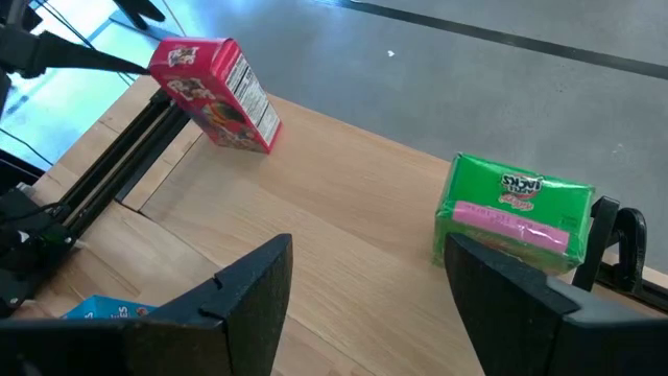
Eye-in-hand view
Q: If the image were cropped to keep only x < width / 2, would the green cereal box at 518,209 be cut out?
1) yes
2) no
A: 1) yes
Q: After exchanging the two side halves of this picture, would the right half contain the red box at 198,67?
1) yes
2) no
A: 1) yes
